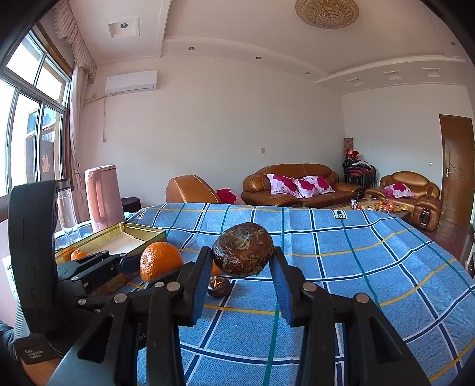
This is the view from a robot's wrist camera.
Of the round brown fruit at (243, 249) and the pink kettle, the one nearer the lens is the round brown fruit.
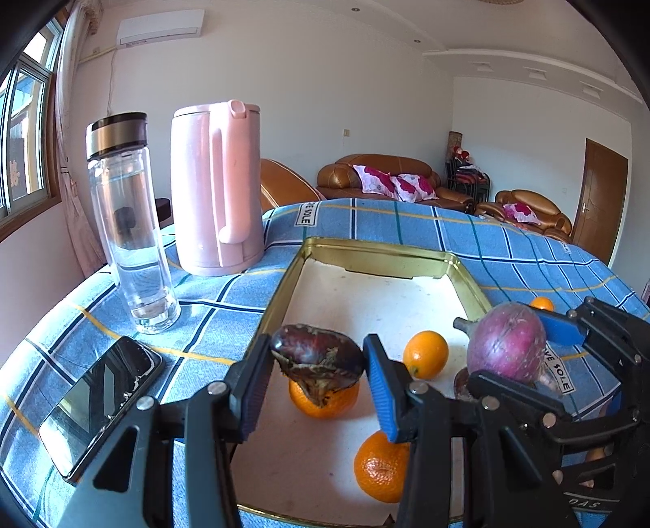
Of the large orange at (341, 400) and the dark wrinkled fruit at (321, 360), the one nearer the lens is the dark wrinkled fruit.
